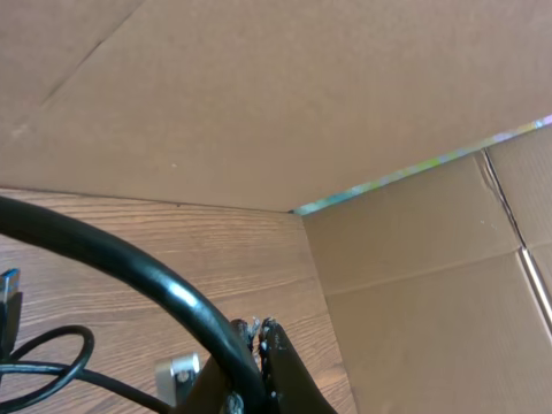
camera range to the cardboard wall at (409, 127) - 0.570 meters
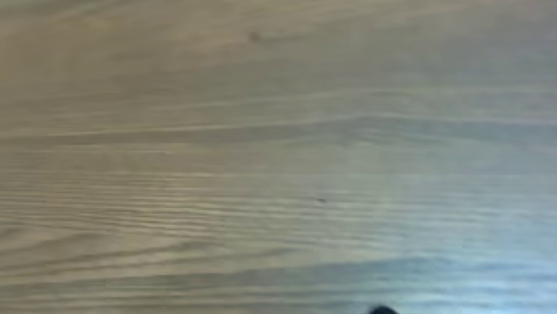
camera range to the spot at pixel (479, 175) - 0.422 meters
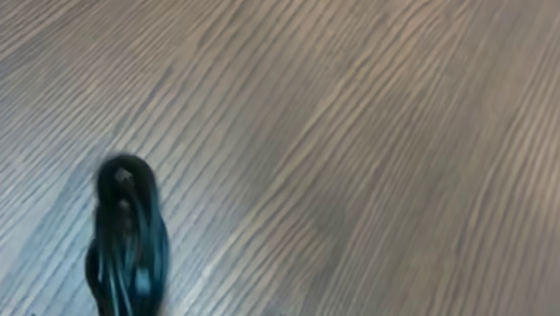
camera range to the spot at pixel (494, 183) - 0.448 meters
